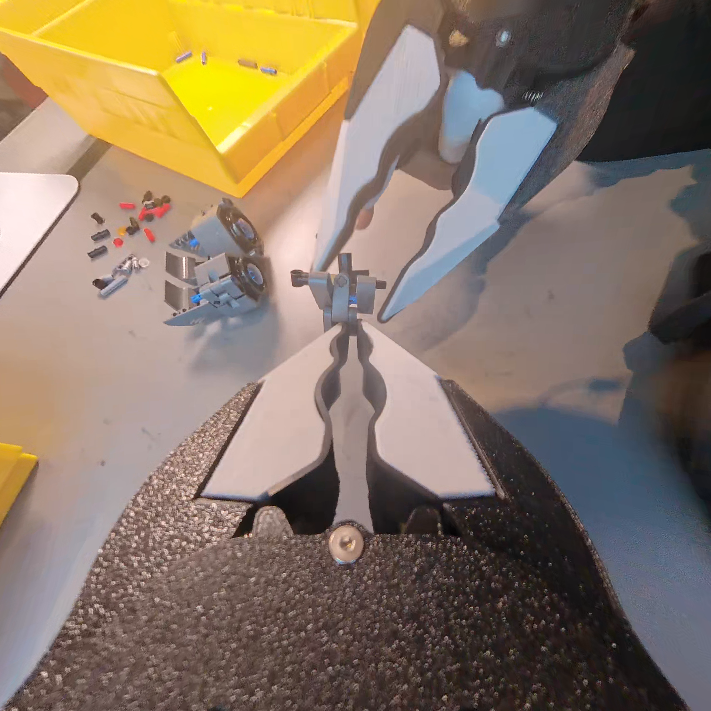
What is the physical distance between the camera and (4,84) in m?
1.63

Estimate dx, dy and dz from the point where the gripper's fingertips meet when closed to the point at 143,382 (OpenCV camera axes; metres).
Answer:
(-0.157, 0.034, 0.068)

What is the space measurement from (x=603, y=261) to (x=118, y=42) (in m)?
0.56

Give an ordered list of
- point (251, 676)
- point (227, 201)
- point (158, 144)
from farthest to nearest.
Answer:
1. point (158, 144)
2. point (227, 201)
3. point (251, 676)

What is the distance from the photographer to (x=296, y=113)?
26.9 centimetres

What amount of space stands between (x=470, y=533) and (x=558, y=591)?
0.01 metres

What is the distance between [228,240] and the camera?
216 mm

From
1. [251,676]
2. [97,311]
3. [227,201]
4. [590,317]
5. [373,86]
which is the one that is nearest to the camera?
[251,676]

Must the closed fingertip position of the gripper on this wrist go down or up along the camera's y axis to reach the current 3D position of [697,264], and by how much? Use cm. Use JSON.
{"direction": "up", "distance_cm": 4.7}

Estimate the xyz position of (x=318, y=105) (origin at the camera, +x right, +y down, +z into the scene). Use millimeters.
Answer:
(-35, -238, 285)

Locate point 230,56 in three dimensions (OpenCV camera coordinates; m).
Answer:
(-0.160, -0.382, 0.381)

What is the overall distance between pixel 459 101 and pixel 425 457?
0.16 meters

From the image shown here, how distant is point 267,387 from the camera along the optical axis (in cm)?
9.4

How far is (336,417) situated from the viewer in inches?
7.61

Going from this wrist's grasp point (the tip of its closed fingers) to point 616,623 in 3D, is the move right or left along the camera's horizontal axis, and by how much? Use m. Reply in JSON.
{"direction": "right", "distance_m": 0.041}

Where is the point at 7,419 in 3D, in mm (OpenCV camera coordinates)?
(-258, 47, 222)

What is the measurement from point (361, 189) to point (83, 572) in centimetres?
26.1

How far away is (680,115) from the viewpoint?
22.3cm

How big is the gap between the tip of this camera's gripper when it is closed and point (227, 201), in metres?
0.15

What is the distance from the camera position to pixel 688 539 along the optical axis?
147mm

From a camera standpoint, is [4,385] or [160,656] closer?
[160,656]

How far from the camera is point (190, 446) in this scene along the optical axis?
7.4 centimetres

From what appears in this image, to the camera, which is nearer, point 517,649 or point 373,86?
point 517,649

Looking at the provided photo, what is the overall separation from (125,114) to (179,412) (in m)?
0.27

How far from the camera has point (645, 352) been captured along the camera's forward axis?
18.4 centimetres

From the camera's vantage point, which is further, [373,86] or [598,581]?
[373,86]

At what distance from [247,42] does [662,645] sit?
607mm
